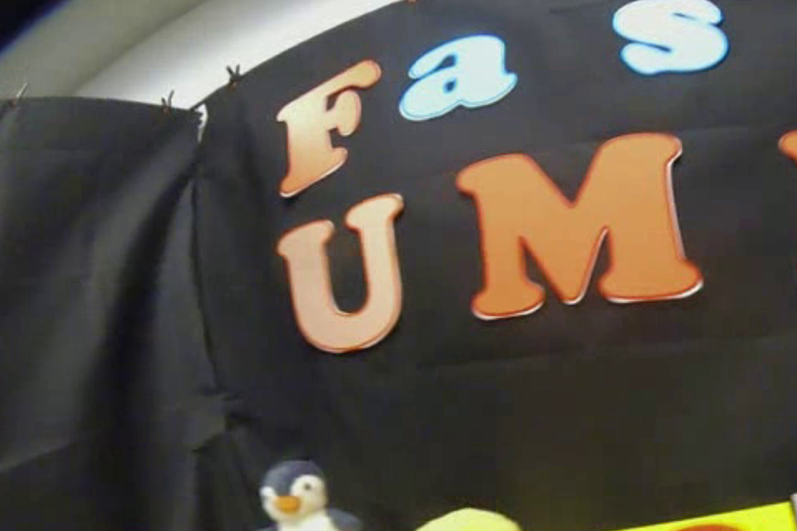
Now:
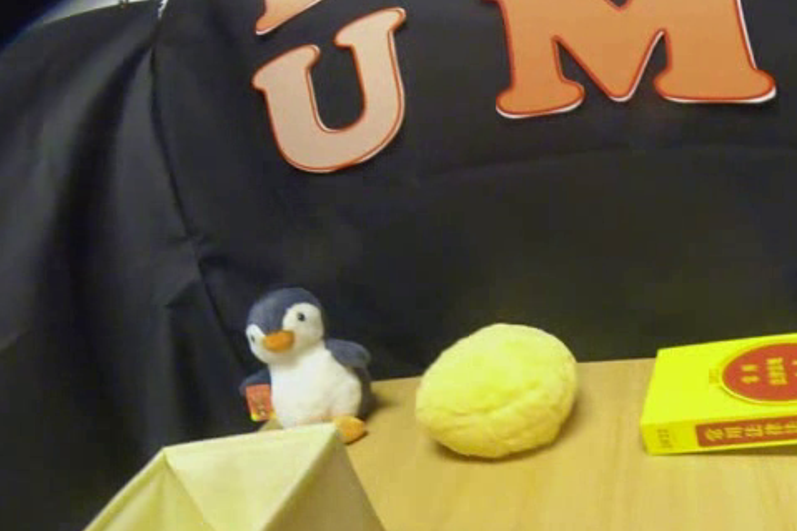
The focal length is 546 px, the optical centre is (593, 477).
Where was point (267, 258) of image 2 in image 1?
[283, 426]
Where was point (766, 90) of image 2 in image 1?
[693, 283]
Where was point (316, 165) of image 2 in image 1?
[329, 345]
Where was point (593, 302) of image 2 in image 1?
[548, 493]
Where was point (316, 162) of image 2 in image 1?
[329, 342]
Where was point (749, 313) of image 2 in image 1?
[678, 500]
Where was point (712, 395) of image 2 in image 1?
out of view
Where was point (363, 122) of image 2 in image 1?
[368, 309]
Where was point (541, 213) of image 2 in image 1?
[509, 409]
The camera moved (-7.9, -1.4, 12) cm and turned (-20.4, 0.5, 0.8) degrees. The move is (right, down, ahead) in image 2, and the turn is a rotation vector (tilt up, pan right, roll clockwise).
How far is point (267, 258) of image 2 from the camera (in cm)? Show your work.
Match in image 1: (283, 426)
Lens distortion: too large to triangulate
Depth by eye: about 77.9 cm
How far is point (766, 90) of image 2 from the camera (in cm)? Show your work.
Match in image 1: (693, 283)
Lens distortion: too large to triangulate
Depth by eye: about 49.9 cm
